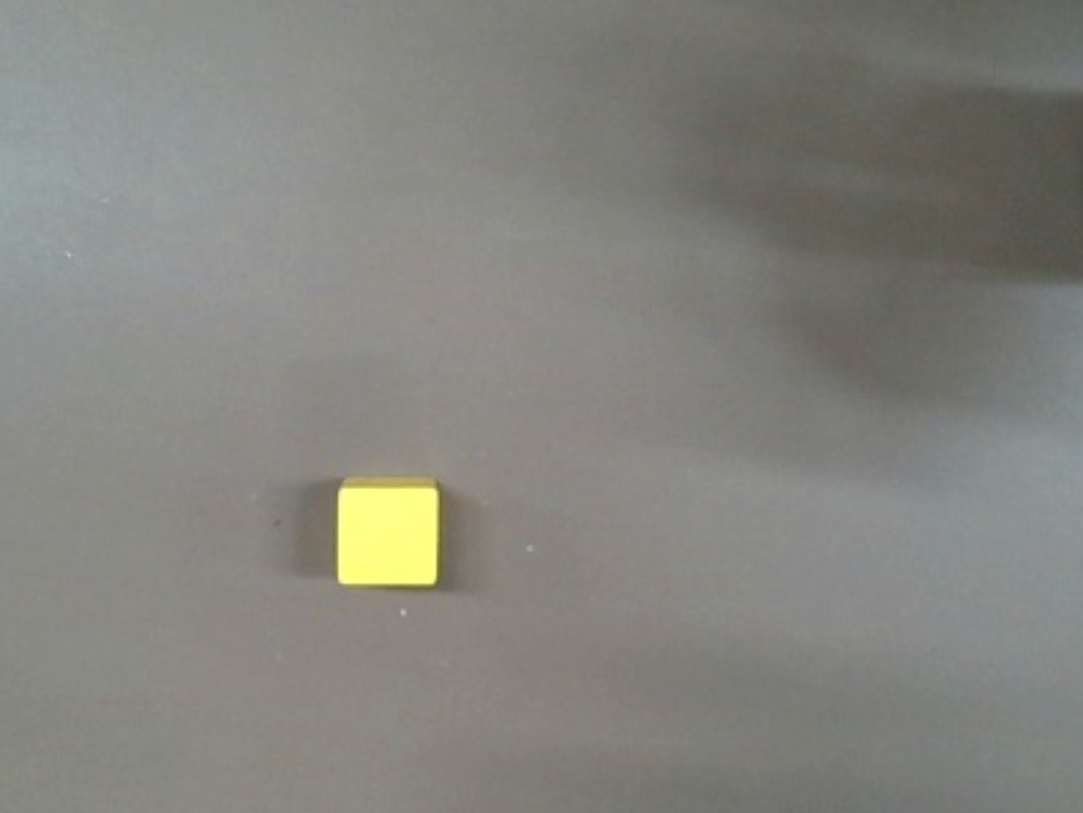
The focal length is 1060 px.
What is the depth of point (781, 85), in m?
0.546
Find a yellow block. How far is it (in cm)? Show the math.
Location: (386, 516)
Edges: (388, 478), (388, 585)
Span in pixels = 585 - 478 = 107 px
Real span ≈ 5.4 cm
Distance = focal length * real span / span in pixels = 1060 * 5.4 / 107 = 53.5 cm
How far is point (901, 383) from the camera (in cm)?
56.6
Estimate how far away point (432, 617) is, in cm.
58.4
